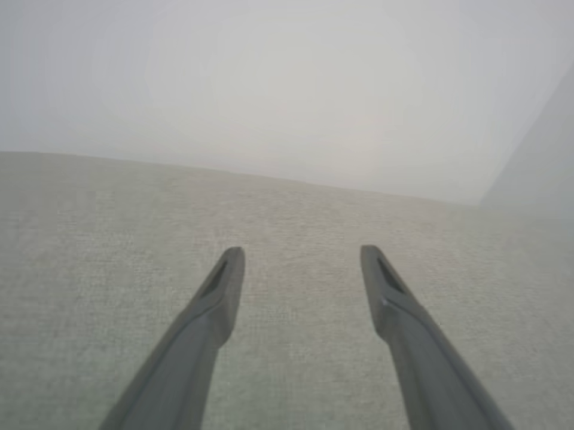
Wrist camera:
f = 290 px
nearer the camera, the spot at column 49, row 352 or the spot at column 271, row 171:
spot at column 49, row 352
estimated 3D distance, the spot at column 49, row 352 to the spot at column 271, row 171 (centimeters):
46.3
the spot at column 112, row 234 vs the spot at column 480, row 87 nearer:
spot at column 112, row 234
